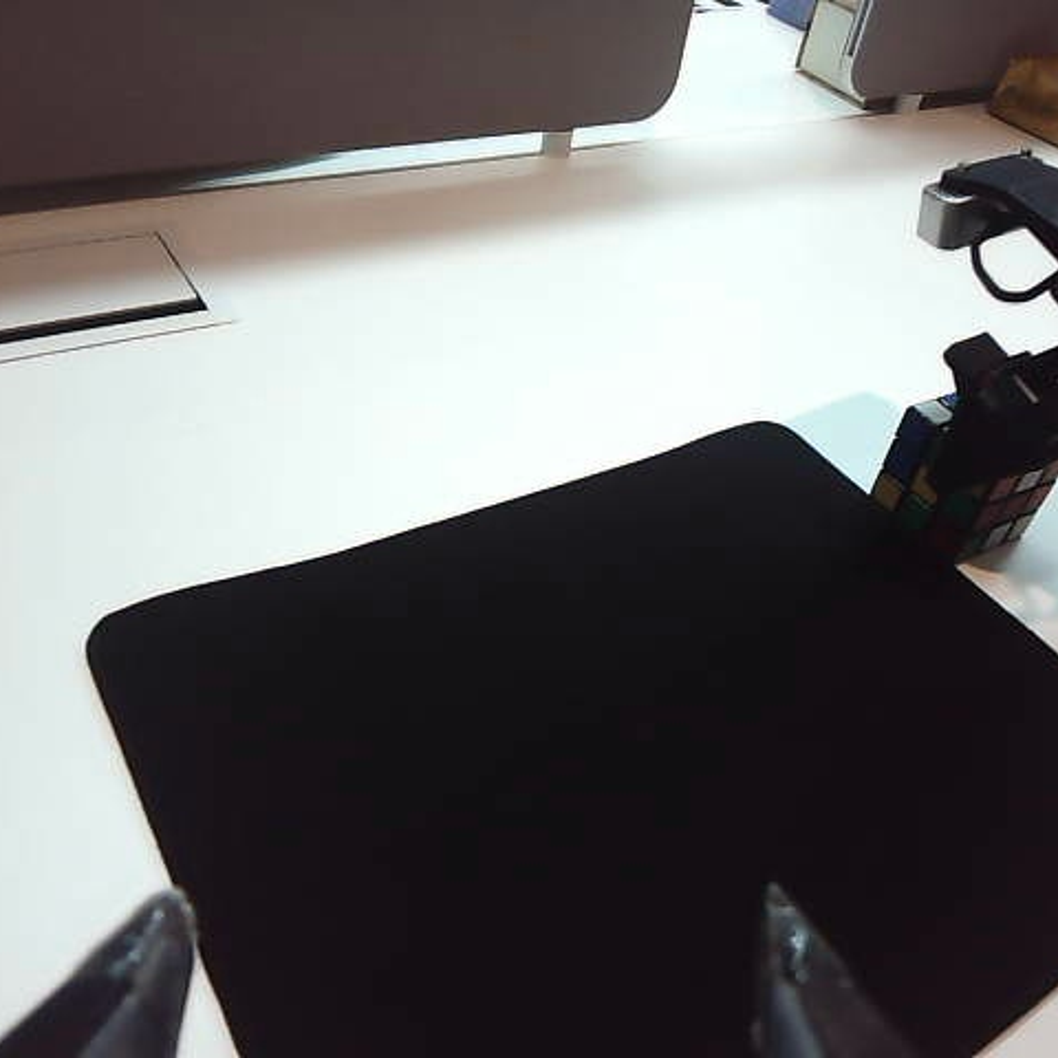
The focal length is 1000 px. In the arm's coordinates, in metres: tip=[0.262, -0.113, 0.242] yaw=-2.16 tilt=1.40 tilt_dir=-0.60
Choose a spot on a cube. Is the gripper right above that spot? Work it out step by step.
Cube: pixel (966, 474)
Going straight down, the gripper lands: below the picture
Error right in the picture ≈ 0.201 m
Error up in the picture ≈ 0.331 m
Picture right, in the arm's axes = (cos(yaw), sin(yaw)) = (cos(-2.16), sin(-2.16)) = (-0.556, -0.831)
Picture up, in the arm's axes = (-sin(yaw), cos(yaw)) = (0.831, -0.556)
Move = error right × picture right + error up × picture up = 0.201 × (-0.556, -0.831) + 0.331 × (0.831, -0.556) = (0.163, -0.351) m
Target = tip + move = (0.262, -0.113) + (0.163, -0.351) = (0.425, -0.464) m
Distance to move = √(0.163² + (-0.351)²) = 0.387 m
Lined up (within 0.02 m)? 0.387 ≥ 0.02, so no
